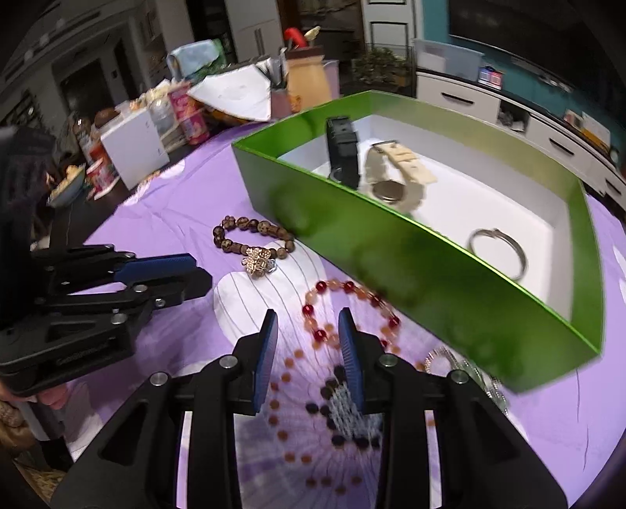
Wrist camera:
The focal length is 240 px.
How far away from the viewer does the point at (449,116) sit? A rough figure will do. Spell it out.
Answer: Twenty centimetres.
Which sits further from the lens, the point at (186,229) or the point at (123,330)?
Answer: The point at (186,229).
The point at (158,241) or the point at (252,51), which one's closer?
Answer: The point at (158,241).
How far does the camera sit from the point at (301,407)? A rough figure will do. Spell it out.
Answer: Twelve centimetres.
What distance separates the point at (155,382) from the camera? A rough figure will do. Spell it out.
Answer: Six centimetres.
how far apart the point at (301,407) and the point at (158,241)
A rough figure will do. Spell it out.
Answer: Twenty-two centimetres.
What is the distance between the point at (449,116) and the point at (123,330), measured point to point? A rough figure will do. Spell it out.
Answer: Thirty-two centimetres.
